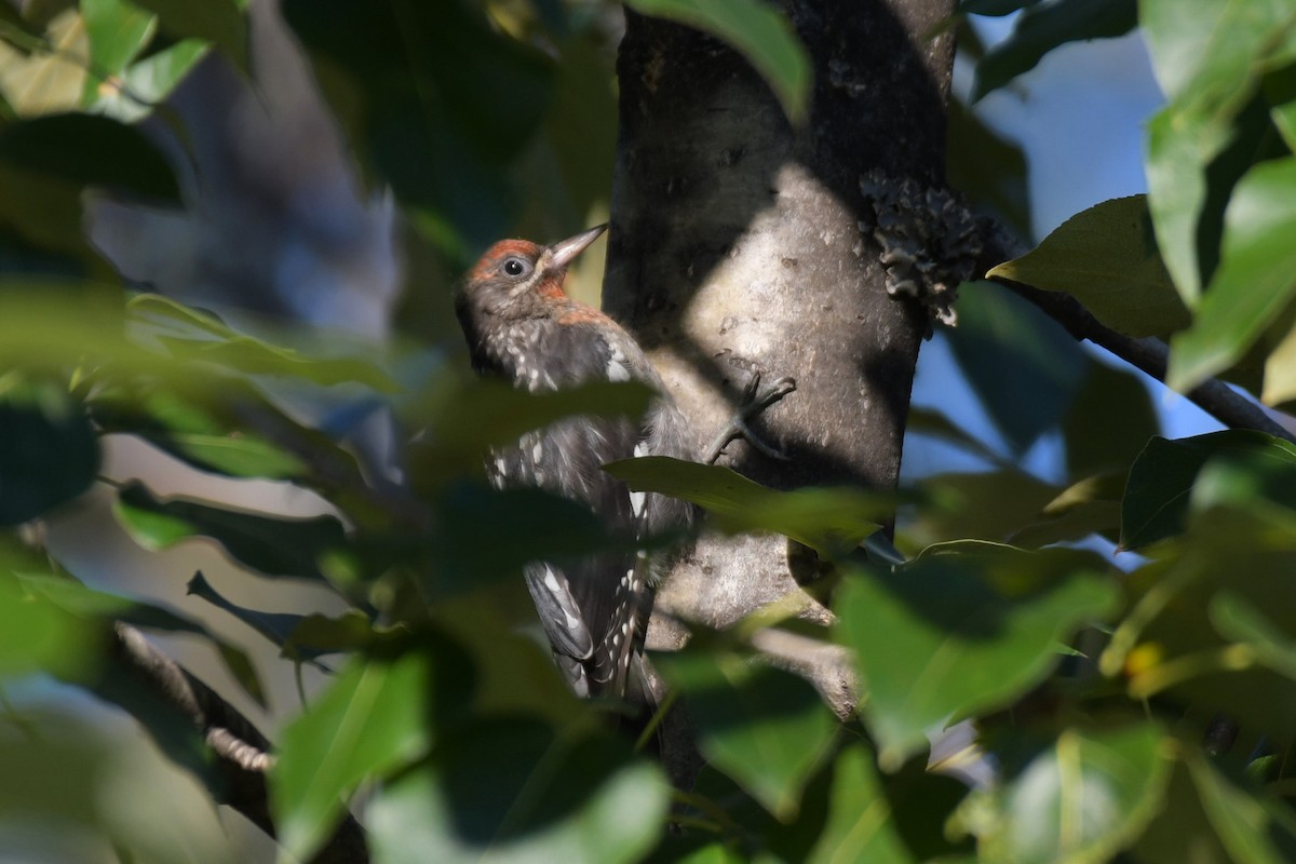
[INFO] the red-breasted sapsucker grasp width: 7.5 cm
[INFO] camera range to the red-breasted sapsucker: 76.8 cm
